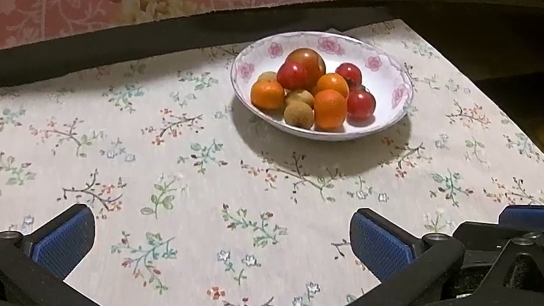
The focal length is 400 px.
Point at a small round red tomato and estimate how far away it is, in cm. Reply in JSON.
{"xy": [360, 102], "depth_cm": 35.7}
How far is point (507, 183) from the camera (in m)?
0.303
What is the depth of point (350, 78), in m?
0.387
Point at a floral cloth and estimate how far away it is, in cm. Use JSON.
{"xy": [224, 217], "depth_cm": 29.4}
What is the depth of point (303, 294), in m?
0.241
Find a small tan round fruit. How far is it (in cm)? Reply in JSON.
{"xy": [298, 114], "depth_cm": 34.0}
